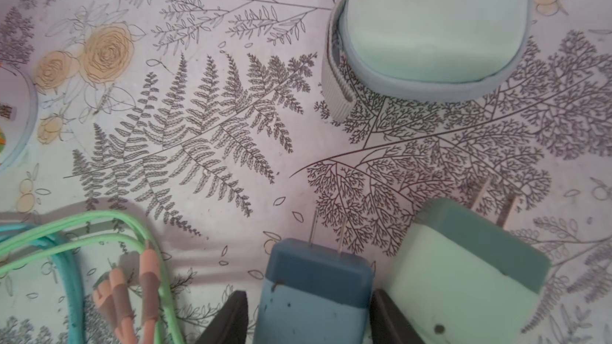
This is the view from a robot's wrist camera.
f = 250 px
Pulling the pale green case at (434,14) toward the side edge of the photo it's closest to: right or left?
Right.

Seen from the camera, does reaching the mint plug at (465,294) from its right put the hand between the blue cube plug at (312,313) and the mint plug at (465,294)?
No.

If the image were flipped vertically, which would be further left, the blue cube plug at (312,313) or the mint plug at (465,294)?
The blue cube plug.

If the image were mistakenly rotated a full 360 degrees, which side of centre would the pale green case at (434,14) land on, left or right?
Right.

